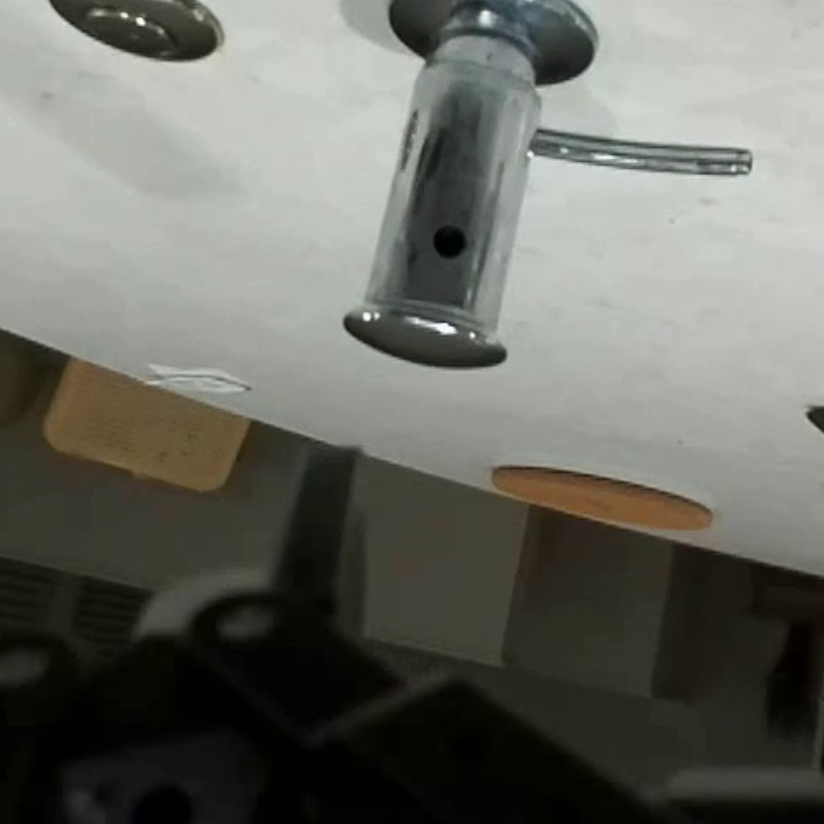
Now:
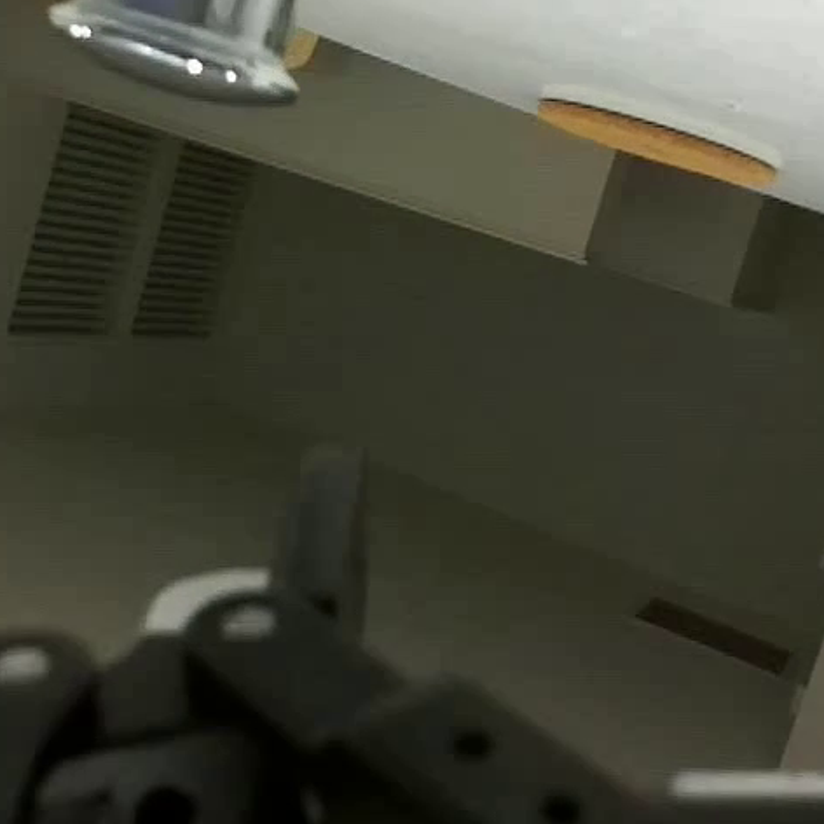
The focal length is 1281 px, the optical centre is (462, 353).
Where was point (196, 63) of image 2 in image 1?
[450, 327]
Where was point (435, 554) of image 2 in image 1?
out of view
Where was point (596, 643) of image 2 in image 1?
out of view
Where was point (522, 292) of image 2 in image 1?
hidden
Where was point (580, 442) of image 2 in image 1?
out of view
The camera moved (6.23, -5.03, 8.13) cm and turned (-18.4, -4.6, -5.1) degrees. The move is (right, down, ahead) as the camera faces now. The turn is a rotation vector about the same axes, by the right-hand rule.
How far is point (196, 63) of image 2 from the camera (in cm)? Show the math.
Match in image 1: (450, 327)
Lens distortion: small
Without the rotation = (450, 327) rotated by (18.4, 4.6, 5.1) degrees = (578, -99)
Parallax in x = 578 − 196 = 382 px
Pixels from centre = 578 − 462 = 116 px
Depth = (focal length × move right − pixels from centre × move ahead) / parallax = (1281 × 6.23 − 116 × 8.13) / 382 = (7980.63 − 943.08) / 382 = 7037.55 / 382 = 18.4 cm
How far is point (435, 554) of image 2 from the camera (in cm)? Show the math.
Match in image 1: out of view, so can't triangulate
Depth ≈ 725.9 cm
